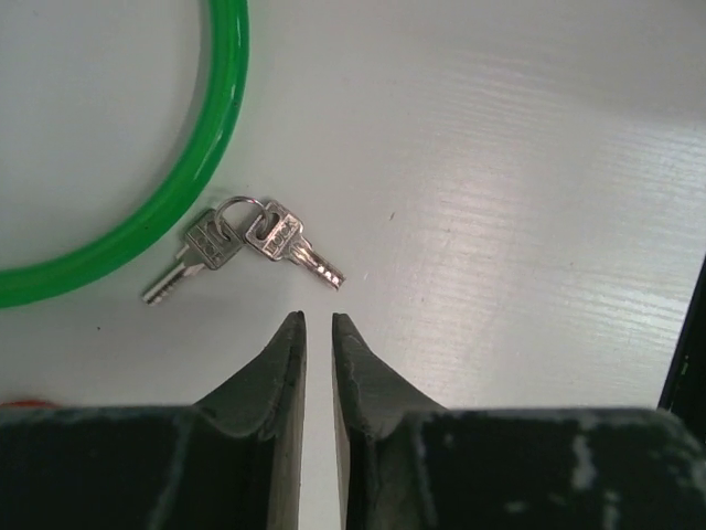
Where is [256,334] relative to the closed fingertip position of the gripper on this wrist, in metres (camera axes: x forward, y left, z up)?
(0.026, 0.025, -0.007)

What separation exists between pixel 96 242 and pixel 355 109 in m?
0.100

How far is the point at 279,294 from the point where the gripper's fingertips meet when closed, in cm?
3.1

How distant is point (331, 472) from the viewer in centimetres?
19.1

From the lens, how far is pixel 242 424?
0.218 ft

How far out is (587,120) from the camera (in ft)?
0.616

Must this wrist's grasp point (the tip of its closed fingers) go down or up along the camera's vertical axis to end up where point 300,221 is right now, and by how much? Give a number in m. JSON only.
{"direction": "up", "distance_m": 0.034}

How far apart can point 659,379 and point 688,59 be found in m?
0.133

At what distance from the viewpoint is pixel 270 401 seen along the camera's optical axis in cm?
8.0

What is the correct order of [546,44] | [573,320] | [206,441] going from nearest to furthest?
[206,441] → [546,44] → [573,320]

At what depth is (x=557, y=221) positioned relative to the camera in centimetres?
19.3

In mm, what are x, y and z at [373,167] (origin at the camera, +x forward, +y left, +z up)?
(173, -7, 35)

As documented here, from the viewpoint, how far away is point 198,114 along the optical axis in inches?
6.20

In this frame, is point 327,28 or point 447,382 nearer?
point 327,28

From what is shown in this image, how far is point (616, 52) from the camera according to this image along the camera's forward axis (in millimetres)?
185

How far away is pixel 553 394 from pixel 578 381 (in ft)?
0.041

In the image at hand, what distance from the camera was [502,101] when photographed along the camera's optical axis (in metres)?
0.179

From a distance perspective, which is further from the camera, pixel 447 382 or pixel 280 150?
pixel 447 382

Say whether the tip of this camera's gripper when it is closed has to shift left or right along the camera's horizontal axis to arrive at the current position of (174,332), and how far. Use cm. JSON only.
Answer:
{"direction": "left", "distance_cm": 5.4}

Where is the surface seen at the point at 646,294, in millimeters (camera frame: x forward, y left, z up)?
(207, -124, -12)

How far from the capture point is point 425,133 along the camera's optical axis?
0.175 m

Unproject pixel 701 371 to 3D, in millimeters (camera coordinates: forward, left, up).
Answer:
(224, -158, -49)

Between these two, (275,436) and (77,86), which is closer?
(275,436)

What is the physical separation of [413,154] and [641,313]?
0.401 ft

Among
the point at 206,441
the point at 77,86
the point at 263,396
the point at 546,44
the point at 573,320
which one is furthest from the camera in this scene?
the point at 573,320

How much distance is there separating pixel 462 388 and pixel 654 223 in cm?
10.4

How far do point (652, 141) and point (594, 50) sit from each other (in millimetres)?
44
